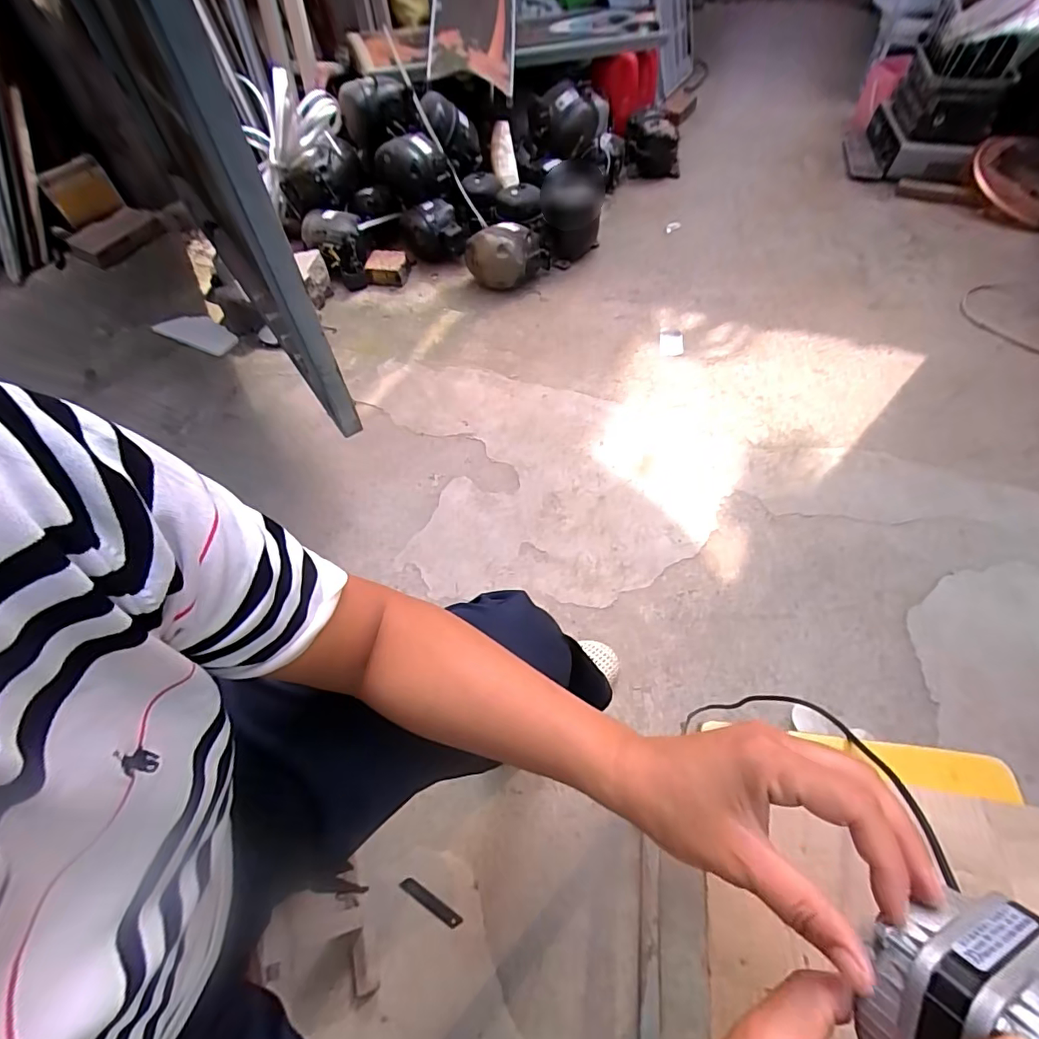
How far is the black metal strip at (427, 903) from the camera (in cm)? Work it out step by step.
Endpoints: (402, 880), (459, 925)
True size ≈ 10.4 cm
Apparent size = √((459 - 402)² + (925 - 880)²) = 73 px
Focal length ≈ 500 px
Distance = focal length · true size / apparent size = 500 · 10.4 / 73 = 71.2 cm
